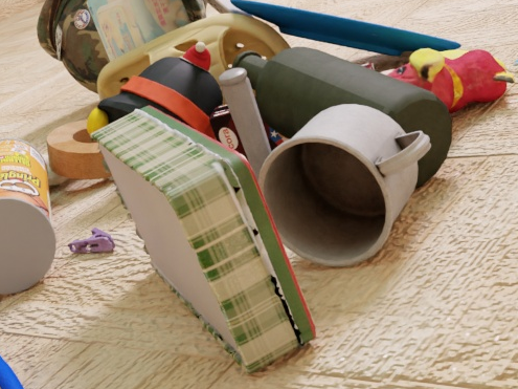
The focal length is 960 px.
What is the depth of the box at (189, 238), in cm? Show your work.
Endpoints: (149, 106), (269, 365)
Actual size ≈ 17.1 cm
Apparent size = √((269 - 149)² + (365 - 106)²) = 285 px
Distance = focal length · actual size / apparent size = 960 · 17.1 / 285 = 57.6 cm
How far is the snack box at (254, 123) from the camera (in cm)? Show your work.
Endpoints: (250, 165), (348, 116)
Actual size ≈ 9.2 cm
Apparent size = √((348 - 250)² + (165 - 116)²) = 110 px
Distance = focal length · actual size / apparent size = 960 · 9.2 / 110 = 80.3 cm
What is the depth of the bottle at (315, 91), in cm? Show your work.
Endpoints: (235, 63), (450, 144)
Actual size ≈ 17.1 cm
Apparent size = √((450 - 235)² + (144 - 63)²) = 230 px
Distance = focal length · actual size / apparent size = 960 · 17.1 / 230 = 71.4 cm
